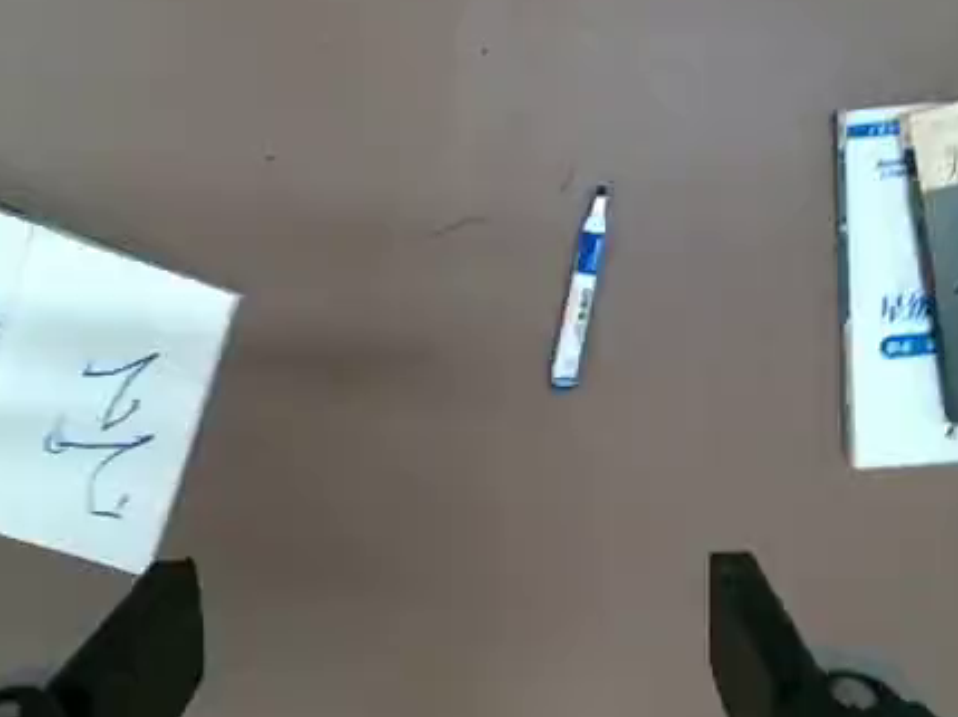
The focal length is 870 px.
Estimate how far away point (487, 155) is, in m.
0.563
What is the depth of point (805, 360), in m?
0.580
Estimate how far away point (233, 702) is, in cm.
61.3
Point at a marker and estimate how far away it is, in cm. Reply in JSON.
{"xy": [592, 231], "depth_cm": 56.0}
